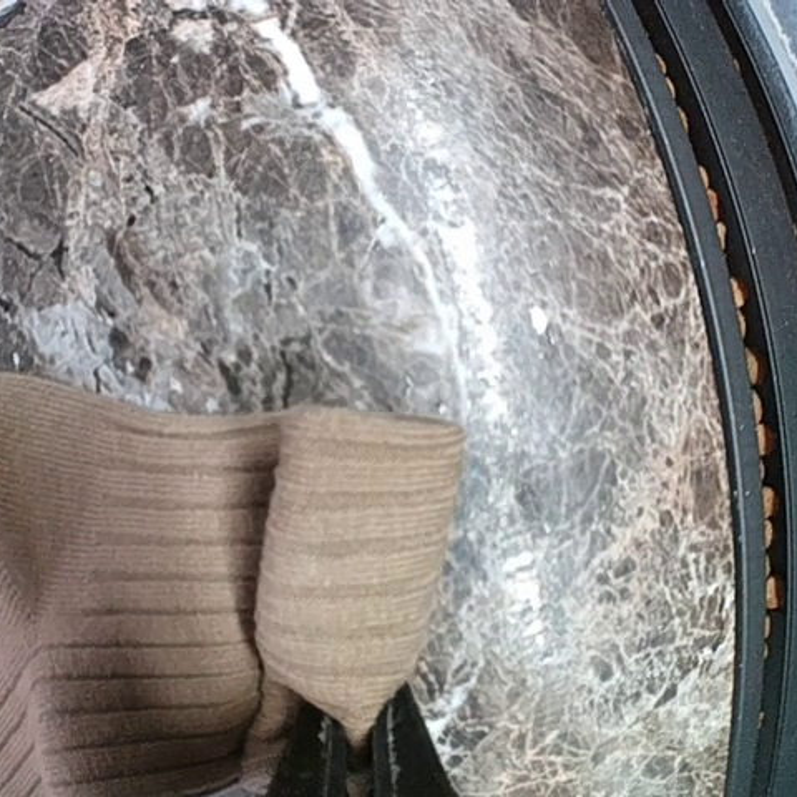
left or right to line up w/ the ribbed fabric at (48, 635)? left
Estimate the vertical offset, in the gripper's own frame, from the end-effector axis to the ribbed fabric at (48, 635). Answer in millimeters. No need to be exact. up: 13 mm
